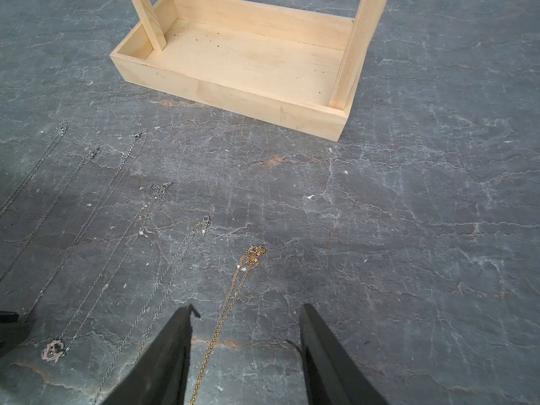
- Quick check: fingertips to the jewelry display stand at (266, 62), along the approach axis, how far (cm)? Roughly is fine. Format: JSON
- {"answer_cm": 30}
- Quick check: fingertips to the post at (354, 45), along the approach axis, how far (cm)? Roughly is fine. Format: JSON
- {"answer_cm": 16}
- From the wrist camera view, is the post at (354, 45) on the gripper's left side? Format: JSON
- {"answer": false}
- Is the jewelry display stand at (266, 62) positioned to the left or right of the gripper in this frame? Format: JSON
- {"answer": "right"}
